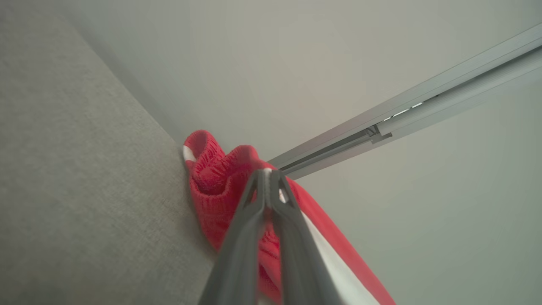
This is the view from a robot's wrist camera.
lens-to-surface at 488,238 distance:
40 centimeters
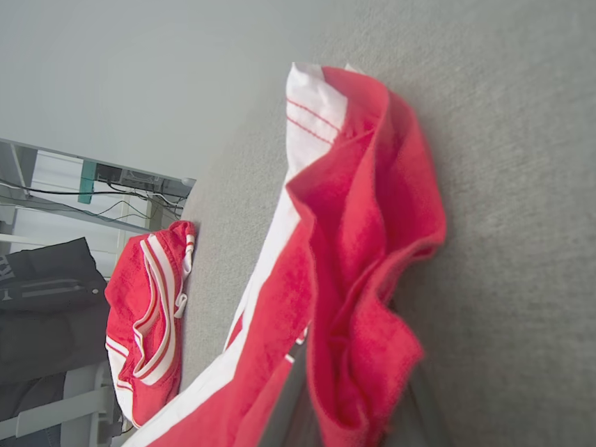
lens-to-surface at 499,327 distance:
6 centimeters
